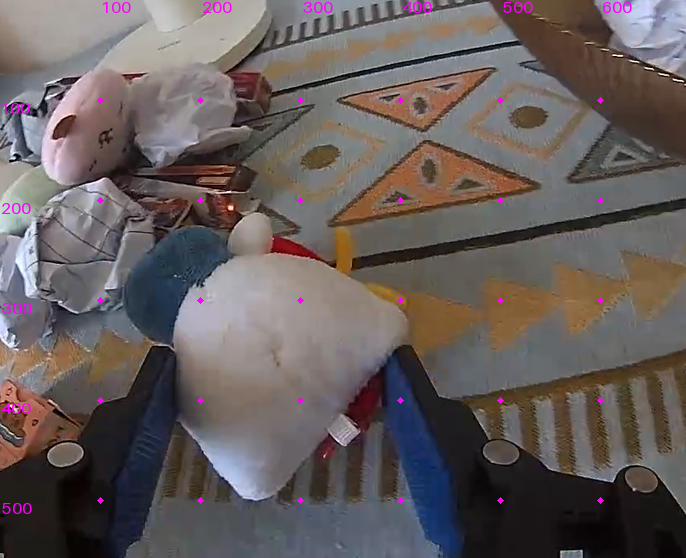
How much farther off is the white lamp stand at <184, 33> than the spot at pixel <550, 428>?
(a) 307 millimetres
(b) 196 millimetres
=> b
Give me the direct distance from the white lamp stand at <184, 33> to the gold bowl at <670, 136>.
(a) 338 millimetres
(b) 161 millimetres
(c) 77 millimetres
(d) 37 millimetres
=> a
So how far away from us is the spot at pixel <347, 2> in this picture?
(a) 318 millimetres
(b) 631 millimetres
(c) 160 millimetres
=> a
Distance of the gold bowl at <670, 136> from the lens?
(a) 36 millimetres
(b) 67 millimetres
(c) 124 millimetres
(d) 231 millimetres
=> c
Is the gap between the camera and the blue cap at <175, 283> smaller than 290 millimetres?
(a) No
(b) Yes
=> b
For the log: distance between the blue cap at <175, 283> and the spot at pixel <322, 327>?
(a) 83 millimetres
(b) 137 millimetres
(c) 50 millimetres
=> c
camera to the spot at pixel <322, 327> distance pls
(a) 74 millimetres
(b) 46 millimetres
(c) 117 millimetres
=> c
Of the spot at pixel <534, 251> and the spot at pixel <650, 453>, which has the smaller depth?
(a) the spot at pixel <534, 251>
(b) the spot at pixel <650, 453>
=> b
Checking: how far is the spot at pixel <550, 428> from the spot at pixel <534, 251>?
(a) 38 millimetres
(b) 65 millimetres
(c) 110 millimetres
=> b
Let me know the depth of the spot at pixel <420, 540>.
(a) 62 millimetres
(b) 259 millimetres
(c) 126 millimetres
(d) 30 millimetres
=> c
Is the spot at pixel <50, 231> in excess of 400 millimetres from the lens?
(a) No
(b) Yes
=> a
